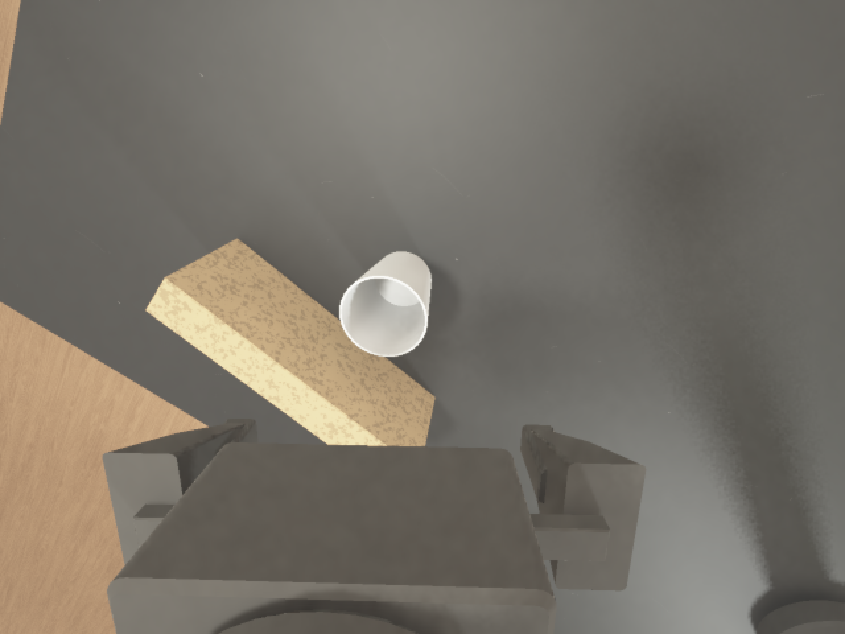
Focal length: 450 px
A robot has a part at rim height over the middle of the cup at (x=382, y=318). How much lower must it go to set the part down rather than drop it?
5.8 centimeters
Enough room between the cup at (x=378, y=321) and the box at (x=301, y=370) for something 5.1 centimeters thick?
No
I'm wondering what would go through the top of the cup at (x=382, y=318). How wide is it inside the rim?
4.9 centimeters
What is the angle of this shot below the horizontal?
63°
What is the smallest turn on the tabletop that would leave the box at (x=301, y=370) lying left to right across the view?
41°
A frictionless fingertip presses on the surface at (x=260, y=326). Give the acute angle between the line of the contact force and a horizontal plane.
0°
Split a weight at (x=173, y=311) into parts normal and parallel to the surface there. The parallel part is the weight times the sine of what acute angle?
0°
